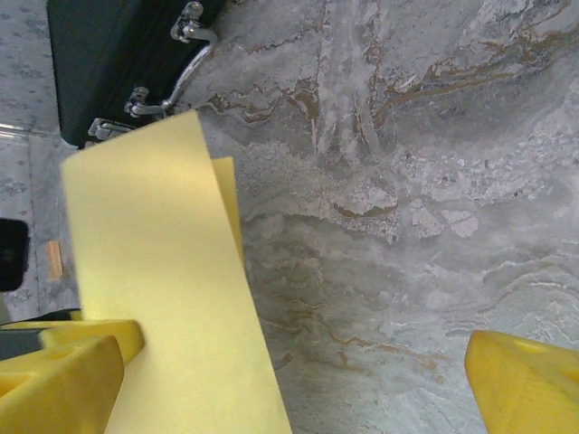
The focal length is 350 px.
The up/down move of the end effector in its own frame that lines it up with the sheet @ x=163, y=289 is 3.4 cm down.
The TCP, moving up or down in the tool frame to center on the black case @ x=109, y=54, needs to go 7.0 cm up.
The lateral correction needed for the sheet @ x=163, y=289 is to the left.
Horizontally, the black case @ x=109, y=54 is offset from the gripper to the left.
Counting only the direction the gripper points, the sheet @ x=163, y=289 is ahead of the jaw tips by 7.2 cm.
